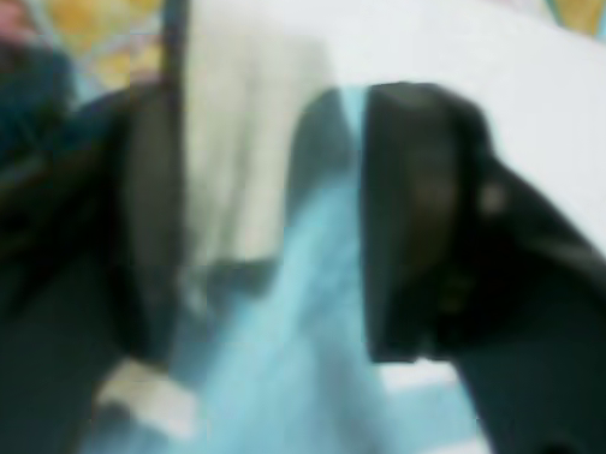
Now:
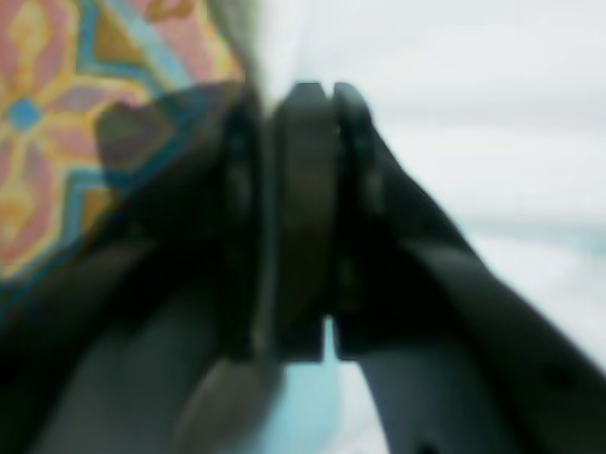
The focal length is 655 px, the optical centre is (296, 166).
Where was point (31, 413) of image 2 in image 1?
on the gripper
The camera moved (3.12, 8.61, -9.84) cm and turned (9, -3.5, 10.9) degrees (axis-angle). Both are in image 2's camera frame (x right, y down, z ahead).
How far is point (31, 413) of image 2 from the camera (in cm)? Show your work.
In image 1: it moves with the camera, so can't triangulate
Depth by eye ≈ 5.8 cm
